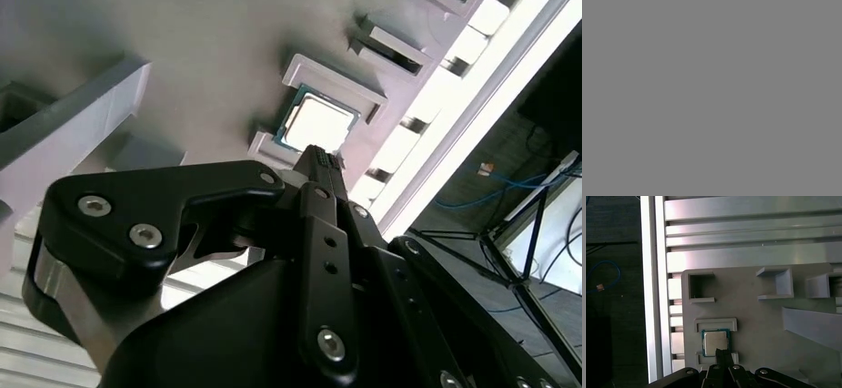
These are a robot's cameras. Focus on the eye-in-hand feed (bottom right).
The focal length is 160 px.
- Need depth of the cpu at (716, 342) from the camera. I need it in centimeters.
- About 21.0 centimeters
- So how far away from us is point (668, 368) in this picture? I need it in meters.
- About 0.231 meters
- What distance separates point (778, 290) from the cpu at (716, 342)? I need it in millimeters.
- About 110 millimeters
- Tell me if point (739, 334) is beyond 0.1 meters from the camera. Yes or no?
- Yes
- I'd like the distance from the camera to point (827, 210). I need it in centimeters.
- About 23.3 centimeters
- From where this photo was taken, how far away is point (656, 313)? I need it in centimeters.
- About 23.5 centimeters
